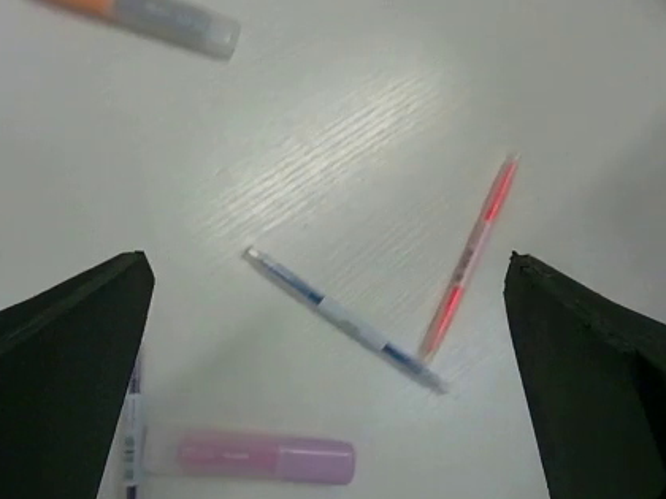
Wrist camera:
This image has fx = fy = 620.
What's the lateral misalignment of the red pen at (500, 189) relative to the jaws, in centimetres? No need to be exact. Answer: Right by 11 cm.
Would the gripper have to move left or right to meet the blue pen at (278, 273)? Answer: Left.
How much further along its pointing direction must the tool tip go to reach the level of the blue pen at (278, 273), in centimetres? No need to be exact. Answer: 12 cm.
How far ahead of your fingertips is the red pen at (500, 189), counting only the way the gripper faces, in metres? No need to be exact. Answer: 0.19 m.
